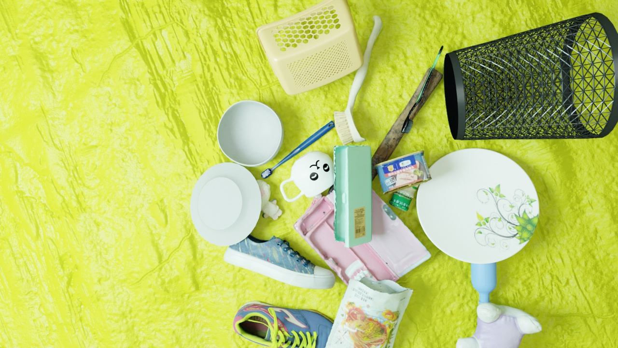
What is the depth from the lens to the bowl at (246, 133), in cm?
90.7
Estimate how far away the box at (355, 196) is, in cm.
82.2
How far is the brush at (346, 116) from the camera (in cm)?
89.7
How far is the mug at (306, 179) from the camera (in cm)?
88.5
